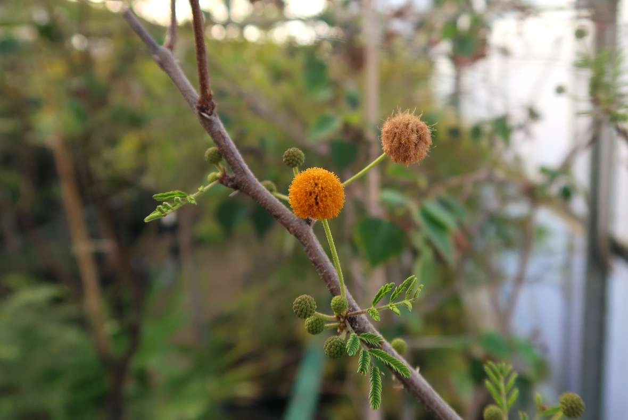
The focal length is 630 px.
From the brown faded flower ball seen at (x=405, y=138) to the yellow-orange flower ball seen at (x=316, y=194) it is 21 mm.
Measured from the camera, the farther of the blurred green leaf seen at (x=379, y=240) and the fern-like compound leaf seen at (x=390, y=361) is the blurred green leaf.
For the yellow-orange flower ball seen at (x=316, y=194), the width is 11 mm.
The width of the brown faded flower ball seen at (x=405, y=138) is 10 mm.
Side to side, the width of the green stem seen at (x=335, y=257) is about 1 mm.
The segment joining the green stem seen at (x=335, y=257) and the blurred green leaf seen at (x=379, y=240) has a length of 157 mm.
